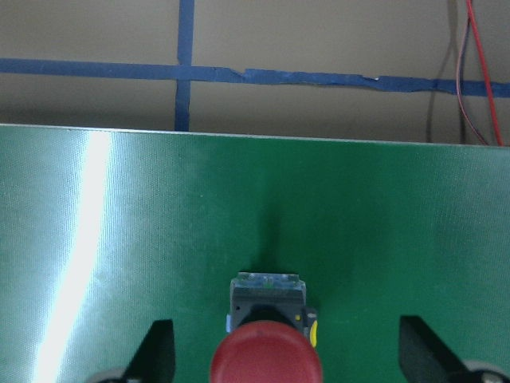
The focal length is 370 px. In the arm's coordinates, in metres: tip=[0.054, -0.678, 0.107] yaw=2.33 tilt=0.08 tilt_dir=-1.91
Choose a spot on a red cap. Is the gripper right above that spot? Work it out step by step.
Red cap: pixel (264, 351)
Where the gripper would land: (283, 325)
Offset right in the picture ≈ -0.008 m
Offset up in the picture ≈ -0.001 m
Picture right, in the arm's axes = (cos(yaw), sin(yaw)) = (cos(2.33), sin(2.33)) = (-0.688, 0.725)
Picture up, in the arm's axes = (-sin(yaw), cos(yaw)) = (-0.725, -0.688)
Move = offset right × picture right + offset up × picture up = -0.008 × (-0.688, 0.725) + (-0.001) × (-0.725, -0.688) = (0.006, -0.005) m
Target = tip + move = (0.054, -0.678) + (0.006, -0.005) = (0.060, -0.683) m
Distance to move = √(0.006² + (-0.005)²) = 0.008 m
Lined up (within 0.02 m)? 0.008 < 0.02, so yes
